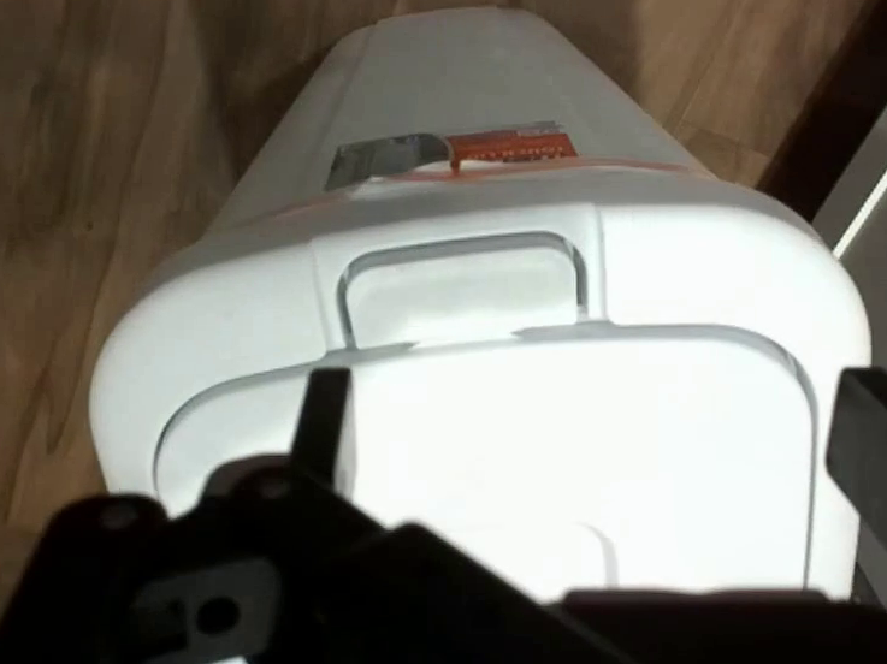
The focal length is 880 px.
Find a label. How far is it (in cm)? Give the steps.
Pixel: (371, 158)
Edge pixels: (332, 166), (569, 139)
Size in pixels = √((569 − 332)² + (166 − 139)²) = 239 px
Physical size ≈ 11.1 cm
Depth = focal length × physical size ÷ size in pixels = 880 × 11.1 ÷ 239 = 40.9 cm
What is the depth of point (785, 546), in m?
0.38
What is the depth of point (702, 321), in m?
0.32
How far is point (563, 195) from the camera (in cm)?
31.3
